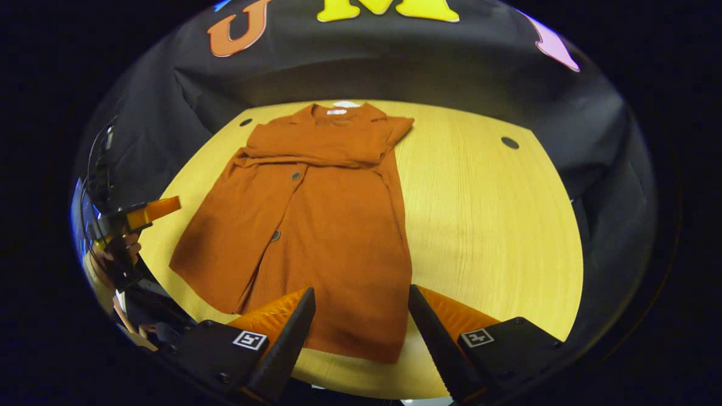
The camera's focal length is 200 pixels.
Query: Is it more than 100 mm from the camera to the surface at (299, 245)?
Result: yes
Query: Is it the surface at (446, 332) or the table at (488, 229) that's closer to the camera?
Result: the surface at (446, 332)
Query: what depth is the surface at (275, 335) at
Result: 72 mm
Query: please estimate depth for the garment at (317, 224)
Result: 279 mm
